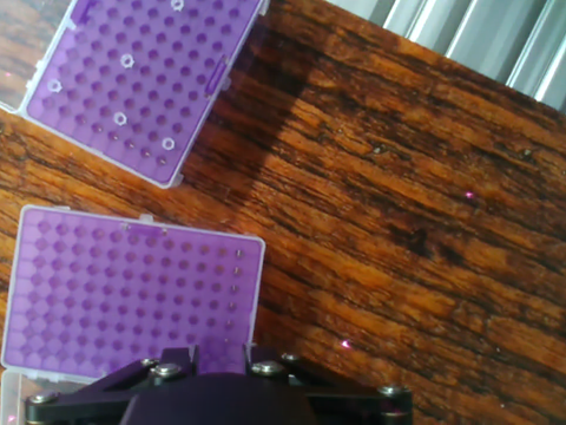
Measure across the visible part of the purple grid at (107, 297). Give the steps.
Physical size ≈ 12.2 cm
Edge pixels: (15, 285), (252, 318)
Size in pixels = sqrt((252 - 15)^2 + (318 - 285)^2) = 239 px
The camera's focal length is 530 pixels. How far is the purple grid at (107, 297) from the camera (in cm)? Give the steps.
Depth = focal length * physical size / size in pixels = 530 * 12.2 / 239 = 27.1 cm
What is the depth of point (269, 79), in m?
0.308
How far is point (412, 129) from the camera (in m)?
0.307
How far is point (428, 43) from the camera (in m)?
0.308
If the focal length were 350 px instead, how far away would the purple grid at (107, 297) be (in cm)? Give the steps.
Depth = focal length * physical size / size in pixels = 350 * 12.2 / 239 = 17.9 cm
